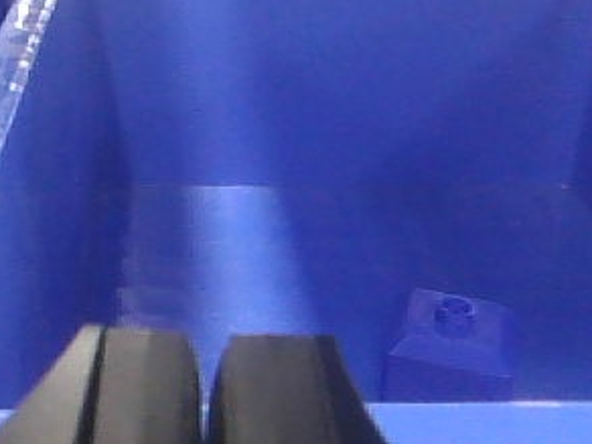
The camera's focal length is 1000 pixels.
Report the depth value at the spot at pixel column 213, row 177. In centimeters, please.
63.7 centimetres

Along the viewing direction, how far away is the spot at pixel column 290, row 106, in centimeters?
62.3 centimetres

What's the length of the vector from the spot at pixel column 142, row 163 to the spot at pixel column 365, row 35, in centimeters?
15.9 centimetres

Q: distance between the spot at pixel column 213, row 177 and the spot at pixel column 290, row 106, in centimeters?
6.7 centimetres

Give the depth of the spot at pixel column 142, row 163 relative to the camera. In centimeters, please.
62.7 centimetres

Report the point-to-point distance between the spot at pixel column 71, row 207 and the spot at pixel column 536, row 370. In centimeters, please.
22.7 centimetres

